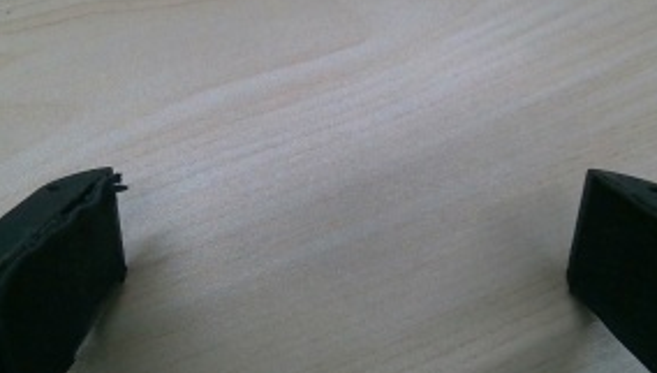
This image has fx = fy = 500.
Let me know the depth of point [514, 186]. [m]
Approximately 0.118 m.
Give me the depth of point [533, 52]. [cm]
I'd estimate 13.3 cm.
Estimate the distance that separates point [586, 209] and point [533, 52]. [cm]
I'd say 6.0 cm.
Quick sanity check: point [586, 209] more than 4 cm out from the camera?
yes
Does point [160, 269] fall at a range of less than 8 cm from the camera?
no
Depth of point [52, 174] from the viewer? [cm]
Depth: 11.3 cm.
